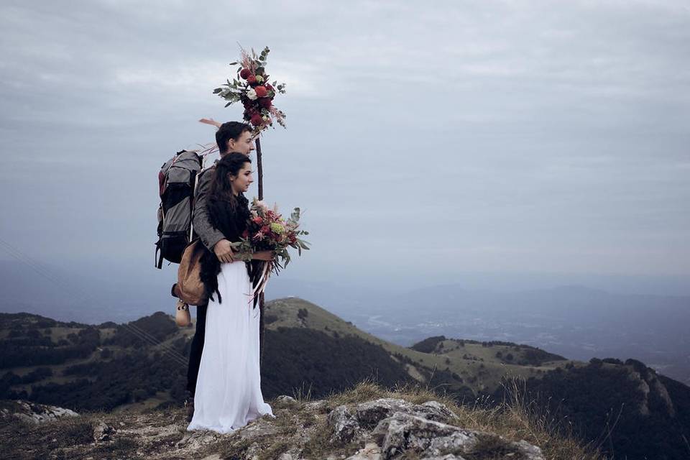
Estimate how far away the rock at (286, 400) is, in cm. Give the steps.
Edge pixels: (276, 399), (297, 401)
Physical span ≈ 32.2 cm
Span in pixels = √((297 − 276)² + (401 − 399)²) = 21 px
Focal length ≈ 550 px
Distance = focal length × physical span / span in pixels = 550 × 32.2 / 21 = 843.3 cm
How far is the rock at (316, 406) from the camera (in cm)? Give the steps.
Edge pixels: (304, 407), (326, 404)
Physical span ≈ 30.2 cm
Span in pixels = √((326 − 304)² + (407 − 404)²) = 22 px
Distance = focal length × physical span / span in pixels = 550 × 30.2 / 22 = 755.0 cm
